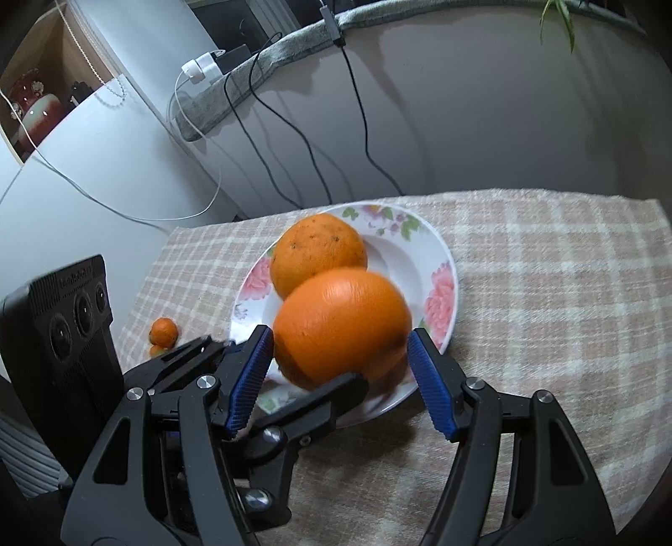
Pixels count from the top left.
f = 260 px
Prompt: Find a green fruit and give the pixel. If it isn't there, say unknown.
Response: unknown

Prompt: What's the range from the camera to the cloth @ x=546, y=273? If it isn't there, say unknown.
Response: 14.6 centimetres

